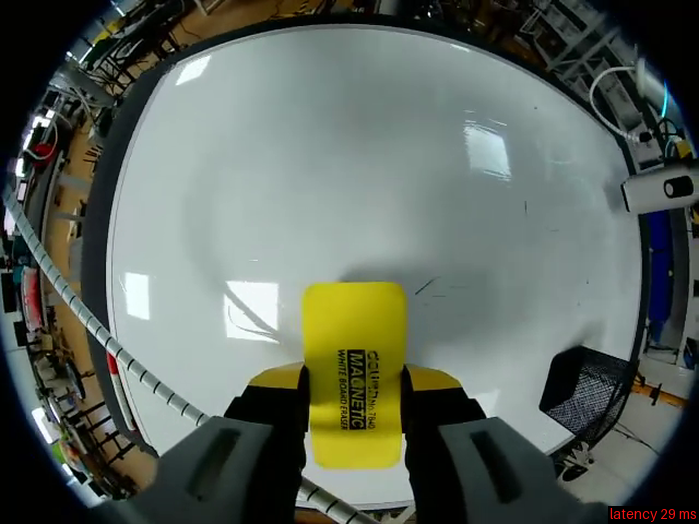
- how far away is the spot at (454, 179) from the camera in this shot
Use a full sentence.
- The estimated depth of the spot at (454, 179) from the camera is 0.162 metres.
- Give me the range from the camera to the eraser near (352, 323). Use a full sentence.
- The eraser near (352, 323) is at a depth of 0.099 metres.
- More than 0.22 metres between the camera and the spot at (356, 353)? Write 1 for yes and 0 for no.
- 0
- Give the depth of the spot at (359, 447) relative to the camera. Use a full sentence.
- The range from the camera to the spot at (359, 447) is 0.091 metres.
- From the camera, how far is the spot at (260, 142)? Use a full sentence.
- The camera depth at the spot at (260, 142) is 0.158 metres.
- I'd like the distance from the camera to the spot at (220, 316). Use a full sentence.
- The spot at (220, 316) sits 0.155 metres from the camera.
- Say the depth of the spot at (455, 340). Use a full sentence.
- In camera coordinates, the spot at (455, 340) has a depth of 0.160 metres.
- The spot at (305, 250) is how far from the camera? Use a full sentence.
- The distance from the camera to the spot at (305, 250) is 0.158 metres.
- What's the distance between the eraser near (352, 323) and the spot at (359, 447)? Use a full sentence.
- The 3D distance between the eraser near (352, 323) and the spot at (359, 447) comes to 0.067 metres.
